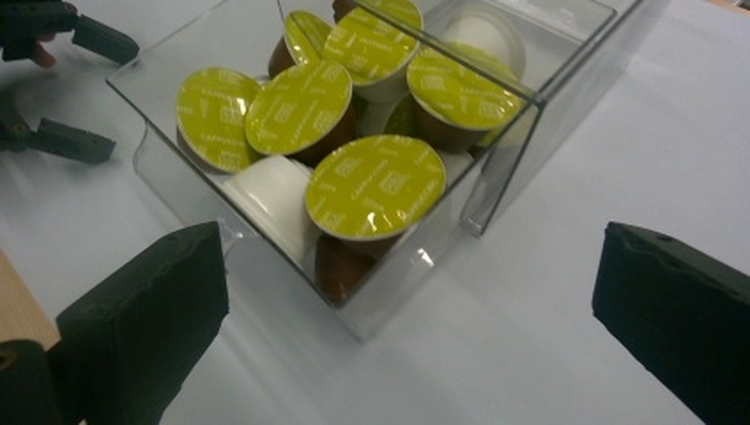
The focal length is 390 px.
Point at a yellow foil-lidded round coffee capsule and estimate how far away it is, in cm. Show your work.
Location: (216, 92)
Opposite edges: (177, 120), (243, 120)
Size in pixels = 243 − 177 = 66 px
True size ≈ 2.8 cm
Depth = focal length × true size / size in pixels = 390 × 2.8 / 66 = 16.5 cm
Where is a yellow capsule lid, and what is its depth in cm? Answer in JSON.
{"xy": [467, 101], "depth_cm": 16.8}
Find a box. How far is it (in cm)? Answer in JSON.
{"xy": [236, 30], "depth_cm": 19.3}
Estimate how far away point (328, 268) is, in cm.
14.0
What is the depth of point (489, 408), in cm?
18.6
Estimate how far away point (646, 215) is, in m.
0.231
